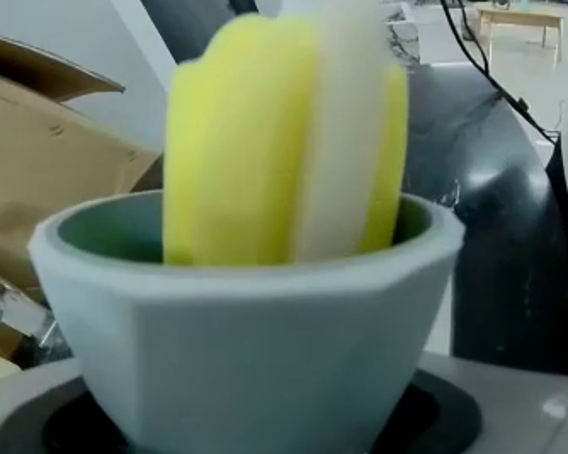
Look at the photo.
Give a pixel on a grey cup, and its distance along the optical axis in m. (x=245, y=339), 0.036 metres
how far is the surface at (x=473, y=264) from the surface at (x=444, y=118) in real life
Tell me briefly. The distance from the surface at (x=444, y=118) to the surface at (x=473, y=264) is 0.179 metres.
